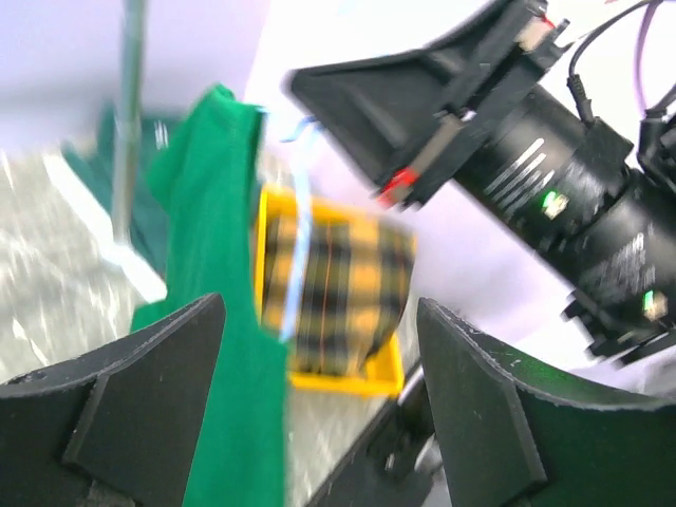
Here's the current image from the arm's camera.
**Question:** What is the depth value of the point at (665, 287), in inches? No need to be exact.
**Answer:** roughly 6 in

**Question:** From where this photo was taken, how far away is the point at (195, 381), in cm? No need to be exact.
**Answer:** roughly 12 cm

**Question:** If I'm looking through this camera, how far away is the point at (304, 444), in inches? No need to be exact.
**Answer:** roughly 23 in

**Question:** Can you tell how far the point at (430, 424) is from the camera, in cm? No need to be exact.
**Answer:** roughly 63 cm

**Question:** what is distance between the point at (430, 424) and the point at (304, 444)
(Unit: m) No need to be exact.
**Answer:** roughly 0.19 m

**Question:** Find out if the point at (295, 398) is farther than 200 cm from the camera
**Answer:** no

